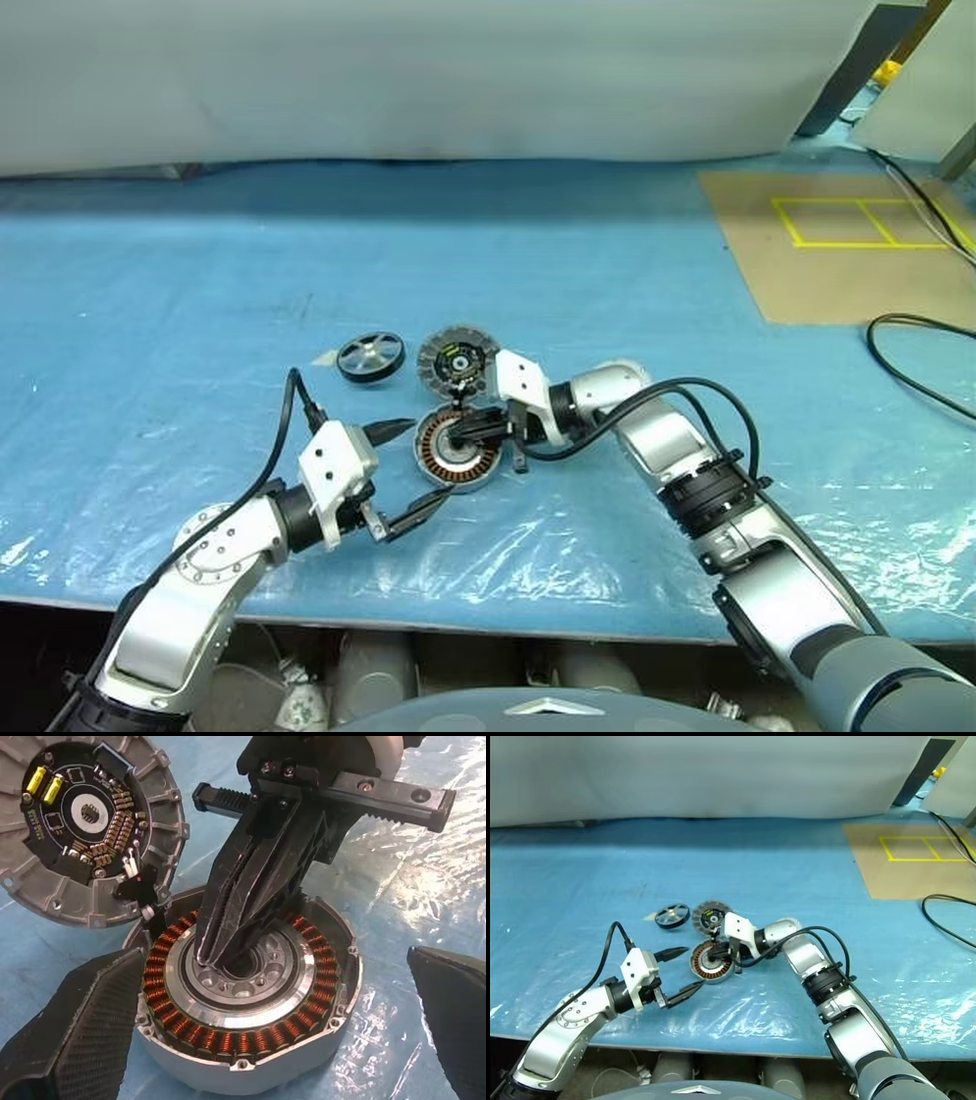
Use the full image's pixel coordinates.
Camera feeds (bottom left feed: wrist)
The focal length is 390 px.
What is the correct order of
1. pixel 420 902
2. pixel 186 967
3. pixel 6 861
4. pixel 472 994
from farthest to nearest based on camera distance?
pixel 420 902
pixel 186 967
pixel 6 861
pixel 472 994

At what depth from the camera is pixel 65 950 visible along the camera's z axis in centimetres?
19.2

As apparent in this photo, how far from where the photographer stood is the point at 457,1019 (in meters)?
0.083

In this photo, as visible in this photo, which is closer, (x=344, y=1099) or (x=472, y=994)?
(x=472, y=994)

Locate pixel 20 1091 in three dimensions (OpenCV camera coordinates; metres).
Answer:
(-0.033, 0.026, 0.055)

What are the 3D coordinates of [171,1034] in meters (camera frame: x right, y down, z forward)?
(-0.025, 0.041, 0.135)

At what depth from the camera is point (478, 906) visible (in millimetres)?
216

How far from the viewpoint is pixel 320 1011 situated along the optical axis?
13.7 centimetres

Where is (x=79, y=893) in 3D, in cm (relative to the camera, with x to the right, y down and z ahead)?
(-6.2, -0.9, 14.4)

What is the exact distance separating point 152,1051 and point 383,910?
14.6cm

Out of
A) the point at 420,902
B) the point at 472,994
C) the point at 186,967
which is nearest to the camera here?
the point at 472,994

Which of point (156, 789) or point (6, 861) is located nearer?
point (6, 861)

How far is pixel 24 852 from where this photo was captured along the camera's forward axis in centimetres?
13.0

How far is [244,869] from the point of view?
0.145 meters

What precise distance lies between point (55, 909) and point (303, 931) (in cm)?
9.7

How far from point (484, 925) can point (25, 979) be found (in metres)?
0.235

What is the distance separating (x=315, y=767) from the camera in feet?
0.454

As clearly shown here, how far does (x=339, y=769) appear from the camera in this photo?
143 millimetres

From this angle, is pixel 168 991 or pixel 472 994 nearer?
pixel 472 994

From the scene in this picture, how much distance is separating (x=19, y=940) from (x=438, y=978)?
194mm

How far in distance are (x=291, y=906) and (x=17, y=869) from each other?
0.347 ft

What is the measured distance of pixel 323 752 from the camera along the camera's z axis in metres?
0.140

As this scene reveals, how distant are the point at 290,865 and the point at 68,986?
94 millimetres
